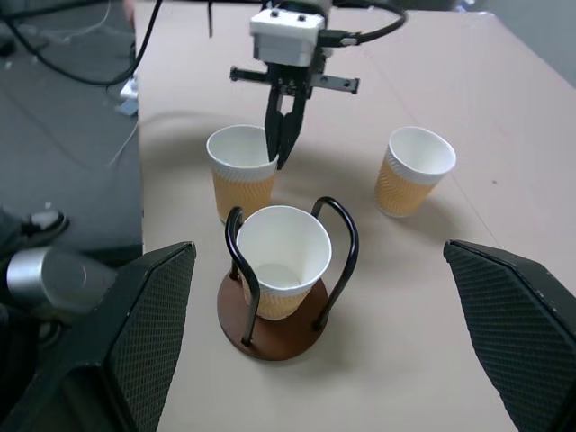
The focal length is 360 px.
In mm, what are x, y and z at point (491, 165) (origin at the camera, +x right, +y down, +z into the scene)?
(301, -73, 509)

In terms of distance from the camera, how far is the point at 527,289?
7.0cm

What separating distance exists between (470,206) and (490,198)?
0.039 meters

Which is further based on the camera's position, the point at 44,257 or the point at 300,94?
the point at 44,257

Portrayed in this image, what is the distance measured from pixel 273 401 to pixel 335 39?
292 millimetres

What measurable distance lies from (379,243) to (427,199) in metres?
0.104

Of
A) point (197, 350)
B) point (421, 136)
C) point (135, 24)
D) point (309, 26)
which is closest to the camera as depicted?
point (309, 26)

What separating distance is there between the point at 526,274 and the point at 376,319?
0.945 ft

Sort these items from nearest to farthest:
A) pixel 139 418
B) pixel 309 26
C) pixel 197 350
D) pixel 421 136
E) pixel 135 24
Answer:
pixel 139 418 < pixel 309 26 < pixel 197 350 < pixel 421 136 < pixel 135 24

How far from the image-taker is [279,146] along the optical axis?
0.329 meters

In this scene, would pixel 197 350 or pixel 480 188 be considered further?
pixel 480 188

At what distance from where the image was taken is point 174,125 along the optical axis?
463mm

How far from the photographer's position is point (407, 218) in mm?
427

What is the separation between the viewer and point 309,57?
258 millimetres

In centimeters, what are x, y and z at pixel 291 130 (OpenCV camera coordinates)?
(0.7, -7.7, 32.3)

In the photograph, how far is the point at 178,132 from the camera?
45.7cm

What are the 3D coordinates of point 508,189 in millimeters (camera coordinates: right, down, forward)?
(310, -36, 484)

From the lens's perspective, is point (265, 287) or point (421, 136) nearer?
point (265, 287)

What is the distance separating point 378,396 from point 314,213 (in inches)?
6.64

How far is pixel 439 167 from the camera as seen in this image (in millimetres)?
390

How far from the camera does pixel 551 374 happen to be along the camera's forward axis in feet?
0.208

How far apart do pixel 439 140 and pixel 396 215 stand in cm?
9.6

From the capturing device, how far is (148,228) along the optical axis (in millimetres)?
366
